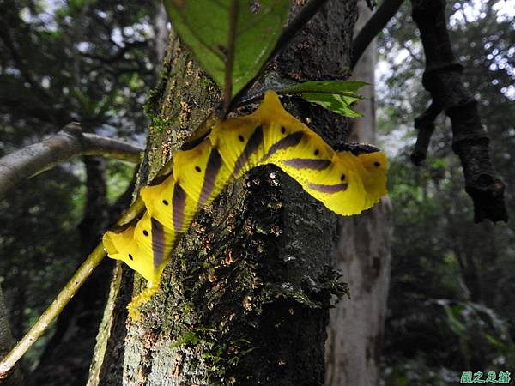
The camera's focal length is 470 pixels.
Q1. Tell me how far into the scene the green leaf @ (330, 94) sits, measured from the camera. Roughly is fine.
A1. 0.11 m

